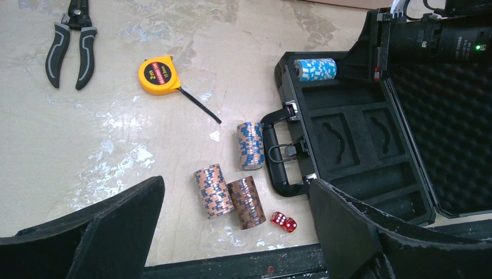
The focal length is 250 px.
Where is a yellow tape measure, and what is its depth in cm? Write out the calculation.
Pixel: (158, 75)
Endpoints: (153, 58), (163, 94)
Apparent size = √((163 - 153)² + (94 - 58)²) = 37 px
True size ≈ 5.9 cm
Depth = focal length × true size / apparent size = 250 × 5.9 / 37 = 39.9 cm
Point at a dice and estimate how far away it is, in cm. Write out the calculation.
Pixel: (279, 219)
Endpoints: (272, 214), (295, 228)
Apparent size = √((295 - 272)² + (228 - 214)²) = 27 px
True size ≈ 4.1 cm
Depth = focal length × true size / apparent size = 250 × 4.1 / 27 = 38.0 cm
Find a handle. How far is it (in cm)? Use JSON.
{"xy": [58, 47], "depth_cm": 36.1}
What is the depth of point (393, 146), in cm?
45.2
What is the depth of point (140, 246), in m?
0.11
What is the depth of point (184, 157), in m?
0.38
